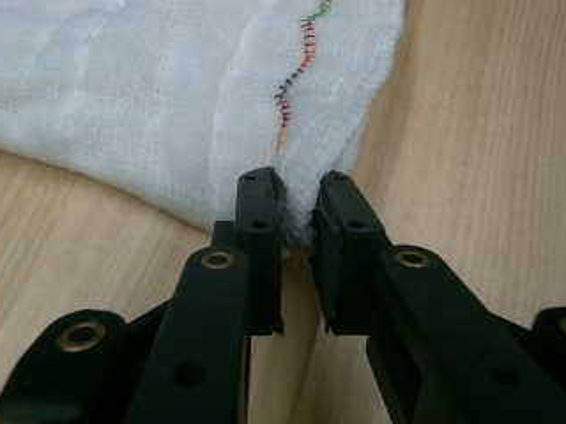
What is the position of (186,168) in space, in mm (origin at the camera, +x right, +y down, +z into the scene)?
(-26, -12, 103)

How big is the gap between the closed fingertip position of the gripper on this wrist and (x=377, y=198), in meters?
0.033

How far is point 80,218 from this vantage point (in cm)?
11.8

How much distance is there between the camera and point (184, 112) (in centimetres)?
10.8

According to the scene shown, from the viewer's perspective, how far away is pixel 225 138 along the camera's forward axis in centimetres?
10.5

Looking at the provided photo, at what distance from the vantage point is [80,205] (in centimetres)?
11.9

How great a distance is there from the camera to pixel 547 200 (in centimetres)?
12.3

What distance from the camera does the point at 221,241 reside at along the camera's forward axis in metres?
0.083

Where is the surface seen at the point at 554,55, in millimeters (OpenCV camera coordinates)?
(100, -58, 145)

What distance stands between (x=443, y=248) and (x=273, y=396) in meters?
0.065

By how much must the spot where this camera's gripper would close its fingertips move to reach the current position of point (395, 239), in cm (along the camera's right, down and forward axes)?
(3.4, 1.3, 0.9)

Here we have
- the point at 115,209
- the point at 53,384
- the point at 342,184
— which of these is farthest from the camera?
the point at 115,209

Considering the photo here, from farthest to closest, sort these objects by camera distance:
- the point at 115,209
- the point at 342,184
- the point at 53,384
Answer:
the point at 115,209 → the point at 342,184 → the point at 53,384

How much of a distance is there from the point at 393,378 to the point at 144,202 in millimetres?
88

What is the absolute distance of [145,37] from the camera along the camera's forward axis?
11.7cm

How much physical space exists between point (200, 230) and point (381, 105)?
77mm

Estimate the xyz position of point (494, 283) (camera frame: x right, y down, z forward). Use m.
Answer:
(0.061, 0.021, 0.113)

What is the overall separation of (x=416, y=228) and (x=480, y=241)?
0.019 meters

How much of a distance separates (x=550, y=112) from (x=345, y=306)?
111 mm

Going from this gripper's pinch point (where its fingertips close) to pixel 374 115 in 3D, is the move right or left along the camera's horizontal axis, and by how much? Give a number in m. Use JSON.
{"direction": "right", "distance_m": 0.032}

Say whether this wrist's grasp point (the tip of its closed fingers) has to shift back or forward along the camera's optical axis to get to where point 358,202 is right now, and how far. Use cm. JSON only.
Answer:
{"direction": "back", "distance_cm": 2.3}

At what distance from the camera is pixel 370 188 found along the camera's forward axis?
0.124 m

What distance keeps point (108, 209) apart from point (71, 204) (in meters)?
0.013

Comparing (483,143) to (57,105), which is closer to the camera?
(57,105)

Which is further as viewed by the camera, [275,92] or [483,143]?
[483,143]

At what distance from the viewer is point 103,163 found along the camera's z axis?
0.104 meters
